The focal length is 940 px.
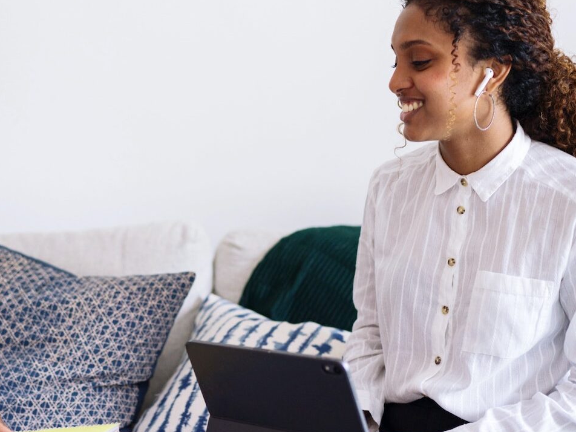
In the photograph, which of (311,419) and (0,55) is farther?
(0,55)

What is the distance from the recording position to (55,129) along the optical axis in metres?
2.21

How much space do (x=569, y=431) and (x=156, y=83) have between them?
130 centimetres

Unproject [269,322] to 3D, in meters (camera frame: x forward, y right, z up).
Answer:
(1.88, -0.04, -0.21)

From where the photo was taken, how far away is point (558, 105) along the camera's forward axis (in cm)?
149

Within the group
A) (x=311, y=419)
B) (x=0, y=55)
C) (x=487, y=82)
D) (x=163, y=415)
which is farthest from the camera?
(x=0, y=55)

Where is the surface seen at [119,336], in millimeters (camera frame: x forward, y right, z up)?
(1818, -328, -234)

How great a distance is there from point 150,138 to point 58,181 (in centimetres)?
24

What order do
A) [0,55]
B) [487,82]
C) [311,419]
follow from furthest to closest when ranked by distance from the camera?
[0,55] → [487,82] → [311,419]

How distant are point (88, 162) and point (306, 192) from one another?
21.2 inches

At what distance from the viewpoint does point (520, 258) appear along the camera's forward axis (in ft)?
4.63

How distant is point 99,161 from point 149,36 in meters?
0.32

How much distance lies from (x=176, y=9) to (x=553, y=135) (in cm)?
106

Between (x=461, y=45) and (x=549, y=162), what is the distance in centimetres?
22

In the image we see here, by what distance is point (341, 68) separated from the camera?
7.65ft

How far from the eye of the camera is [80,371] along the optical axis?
5.83 ft

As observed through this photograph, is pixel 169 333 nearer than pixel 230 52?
Yes

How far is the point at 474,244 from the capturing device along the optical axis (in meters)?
1.45

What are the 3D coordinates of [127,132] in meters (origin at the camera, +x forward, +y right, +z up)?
(2.25, -0.39, 0.20)

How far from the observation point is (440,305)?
4.77 ft

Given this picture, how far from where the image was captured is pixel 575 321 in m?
1.37

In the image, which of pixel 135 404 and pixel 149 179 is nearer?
pixel 135 404

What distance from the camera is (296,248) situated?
6.74ft
